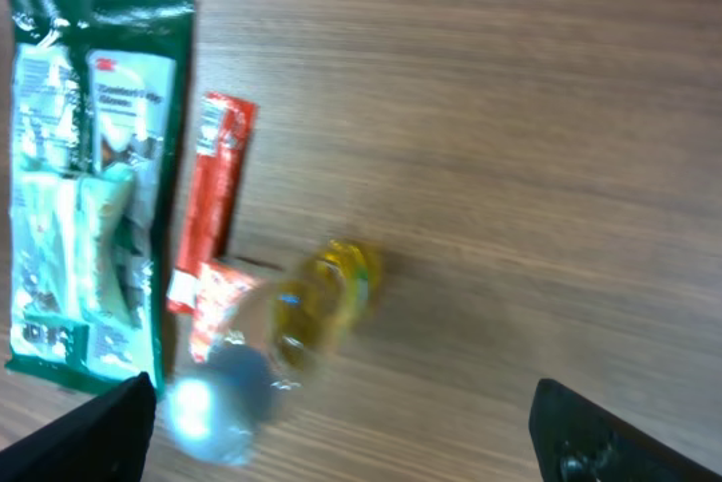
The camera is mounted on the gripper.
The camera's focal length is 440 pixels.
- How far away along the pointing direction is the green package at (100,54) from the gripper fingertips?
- Something like 0.238 meters.
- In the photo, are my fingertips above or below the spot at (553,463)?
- The fingertips appear above the spot at (553,463) in the photo.
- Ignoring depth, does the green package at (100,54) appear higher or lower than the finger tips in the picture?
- In the picture, the green package at (100,54) appears higher than the finger tips.
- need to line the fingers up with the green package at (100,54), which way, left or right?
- left
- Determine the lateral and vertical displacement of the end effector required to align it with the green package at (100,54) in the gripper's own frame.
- It's 0.162 meters to the left and 0.065 meters up in the gripper's frame.
